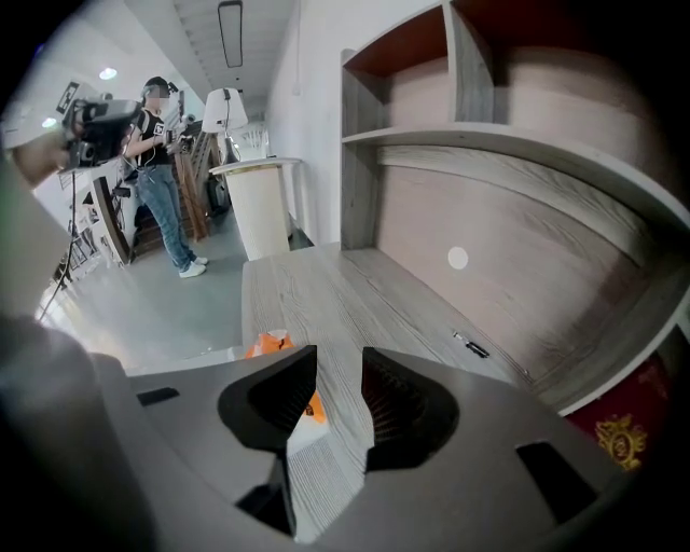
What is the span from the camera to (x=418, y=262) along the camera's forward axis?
0.427 m

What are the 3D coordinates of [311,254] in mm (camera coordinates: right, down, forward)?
(-105, -53, 534)

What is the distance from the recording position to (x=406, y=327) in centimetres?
30.9

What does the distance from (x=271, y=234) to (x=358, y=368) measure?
899 millimetres

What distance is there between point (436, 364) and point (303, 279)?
39.1cm

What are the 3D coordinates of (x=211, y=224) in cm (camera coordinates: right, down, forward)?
(-224.3, -79.4, 230.1)

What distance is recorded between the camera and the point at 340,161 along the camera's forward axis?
1.304 feet

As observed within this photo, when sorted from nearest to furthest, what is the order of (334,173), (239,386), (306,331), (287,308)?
(239,386) → (306,331) → (287,308) → (334,173)

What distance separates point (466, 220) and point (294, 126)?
1.562 meters

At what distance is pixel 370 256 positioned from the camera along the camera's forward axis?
0.532m

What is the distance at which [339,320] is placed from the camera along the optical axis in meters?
0.325

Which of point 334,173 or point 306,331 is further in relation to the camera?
point 334,173

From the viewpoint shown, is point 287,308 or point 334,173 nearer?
point 287,308

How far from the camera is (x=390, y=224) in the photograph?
0.489 m

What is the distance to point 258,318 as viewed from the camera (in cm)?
31.8

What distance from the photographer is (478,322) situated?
0.960 feet

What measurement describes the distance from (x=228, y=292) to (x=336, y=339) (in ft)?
3.832
